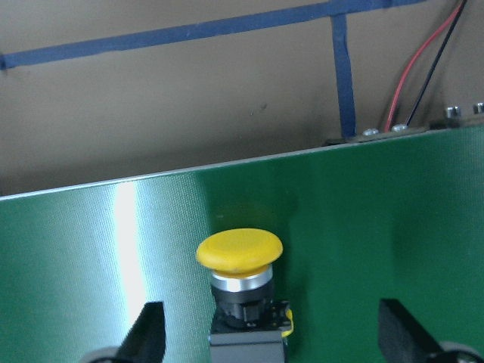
Operator: What lateral offset do the fingertips have to make up to be aligned with the yellow button at (240, 261) (centimetres)? Format: JSON Count right as positive.
Robot: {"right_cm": -1.3}
Operator: Which way in the onboard image, up or down, gets the tool pointing at the yellow button at (240, 261)? Format: JSON
Robot: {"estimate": "up"}
